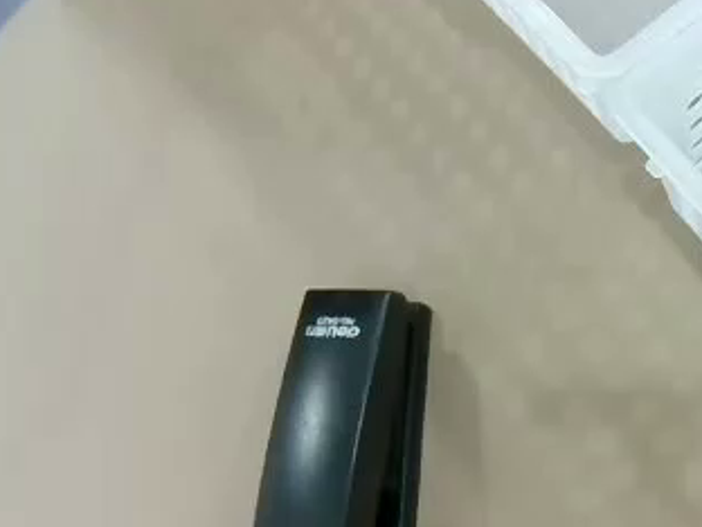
Q1. How far is point (212, 181) from where the picture was taken?
A1. That's 12.1 inches.

Q2. How far is point (349, 431) from where the picture was taken?
A2. That's 8.5 inches.

Q3. How far is point (471, 336) from where the picture was taken?
A3. That's 10.0 inches.

Q4. How far is point (183, 68) from where the picture was taken?
A4. That's 12.9 inches.

